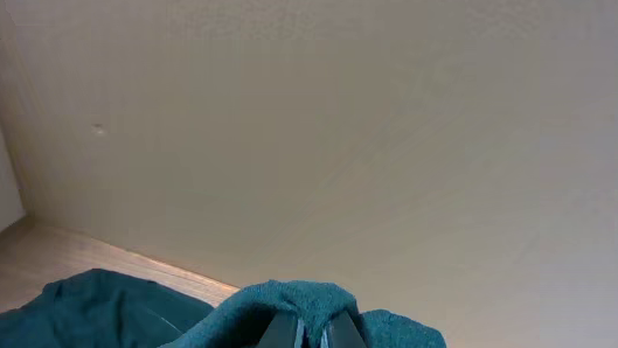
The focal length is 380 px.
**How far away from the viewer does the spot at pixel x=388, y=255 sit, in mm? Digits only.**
580

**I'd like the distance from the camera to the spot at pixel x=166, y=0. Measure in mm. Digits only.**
443

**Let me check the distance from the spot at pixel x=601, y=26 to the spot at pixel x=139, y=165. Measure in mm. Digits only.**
614

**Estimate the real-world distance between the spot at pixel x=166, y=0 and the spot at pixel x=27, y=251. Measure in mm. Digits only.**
549

